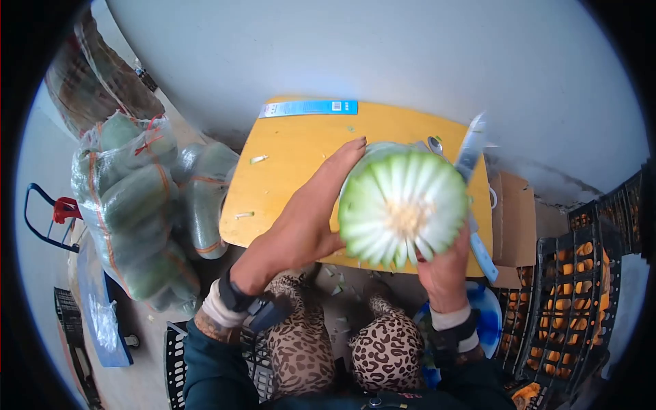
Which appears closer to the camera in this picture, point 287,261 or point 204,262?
point 287,261

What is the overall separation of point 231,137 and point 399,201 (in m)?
0.788

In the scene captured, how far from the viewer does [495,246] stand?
432 millimetres

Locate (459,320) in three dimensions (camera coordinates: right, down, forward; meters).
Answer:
(0.169, 0.149, 0.221)

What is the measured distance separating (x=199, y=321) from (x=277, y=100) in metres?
0.532

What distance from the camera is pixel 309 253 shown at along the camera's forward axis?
20.6 cm

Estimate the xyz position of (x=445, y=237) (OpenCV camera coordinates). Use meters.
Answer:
(0.103, 0.025, 0.177)

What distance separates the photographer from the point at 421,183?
0.153m

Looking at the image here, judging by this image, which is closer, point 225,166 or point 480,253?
point 480,253

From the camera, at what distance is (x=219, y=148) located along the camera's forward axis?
567 millimetres

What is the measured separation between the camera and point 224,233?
0.392 meters

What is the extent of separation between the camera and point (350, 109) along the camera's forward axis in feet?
1.546

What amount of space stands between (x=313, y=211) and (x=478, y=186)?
42.1 cm

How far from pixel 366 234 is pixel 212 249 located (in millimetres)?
492

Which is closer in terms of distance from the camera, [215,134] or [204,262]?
[204,262]

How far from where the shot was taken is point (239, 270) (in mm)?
219

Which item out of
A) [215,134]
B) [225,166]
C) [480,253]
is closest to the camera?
[480,253]

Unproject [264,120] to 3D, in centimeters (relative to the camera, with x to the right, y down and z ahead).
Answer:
(-17.8, -22.6, 47.0)

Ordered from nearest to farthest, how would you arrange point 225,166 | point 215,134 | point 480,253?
point 480,253
point 225,166
point 215,134

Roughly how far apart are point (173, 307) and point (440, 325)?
792 millimetres

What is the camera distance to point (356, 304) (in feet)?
2.026

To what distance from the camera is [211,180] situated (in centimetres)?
49.4

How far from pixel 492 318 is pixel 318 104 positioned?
33.30 inches
